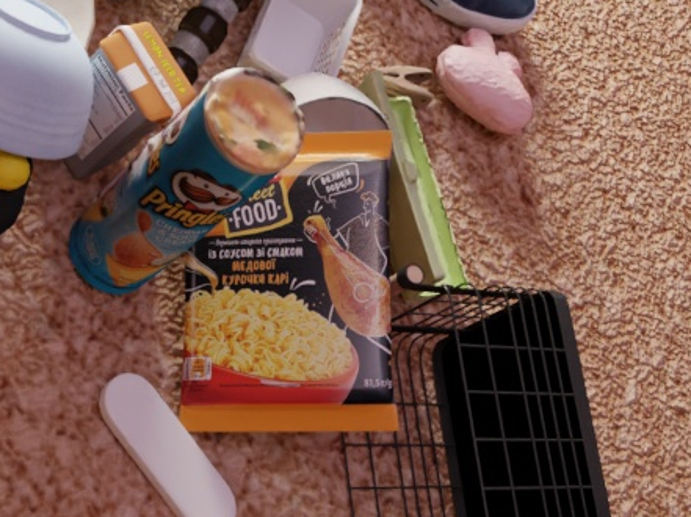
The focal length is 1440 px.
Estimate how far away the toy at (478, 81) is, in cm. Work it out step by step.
Opposite edges: (448, 46), (527, 125)
Real size ≈ 10.5 cm
Size in the image = √((527 - 448)² + (125 - 46)²) = 112 px
Depth = focal length · real size / size in the image = 1440 · 10.5 / 112 = 135.0 cm
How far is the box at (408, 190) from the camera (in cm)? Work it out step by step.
Opposite edges: (369, 73), (433, 284)
Real size ≈ 18.9 cm
Size in the image = √((433 - 369)² + (284 - 73)²) = 220 px
Depth = focal length · real size / size in the image = 1440 · 18.9 / 220 = 123.7 cm
